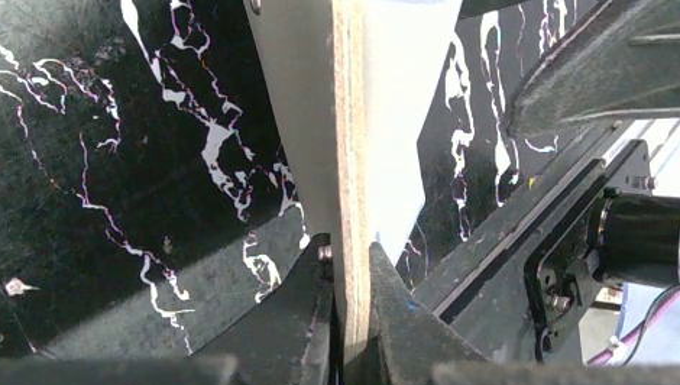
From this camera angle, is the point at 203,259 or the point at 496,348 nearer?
the point at 203,259

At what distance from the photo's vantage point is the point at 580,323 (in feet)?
1.411

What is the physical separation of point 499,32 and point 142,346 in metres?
0.242

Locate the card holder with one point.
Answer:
(313,73)

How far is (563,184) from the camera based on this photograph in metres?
0.404

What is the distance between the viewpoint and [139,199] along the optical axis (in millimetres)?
190

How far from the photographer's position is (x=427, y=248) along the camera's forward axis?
299mm

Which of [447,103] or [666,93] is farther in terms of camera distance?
[447,103]

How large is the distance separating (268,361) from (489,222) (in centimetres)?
27.7

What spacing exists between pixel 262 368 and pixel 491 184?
27.9 cm

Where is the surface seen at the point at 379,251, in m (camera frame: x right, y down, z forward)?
(0.009, 0.012, 0.133)

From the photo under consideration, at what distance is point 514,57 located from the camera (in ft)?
1.138

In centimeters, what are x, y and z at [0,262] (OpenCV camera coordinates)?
(-8.8, 1.8, 16.4)

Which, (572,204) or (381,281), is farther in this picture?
(572,204)

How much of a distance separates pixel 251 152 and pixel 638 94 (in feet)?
0.408

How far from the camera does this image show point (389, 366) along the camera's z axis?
0.076 meters

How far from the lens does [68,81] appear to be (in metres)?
0.172

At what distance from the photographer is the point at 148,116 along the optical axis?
0.625 feet
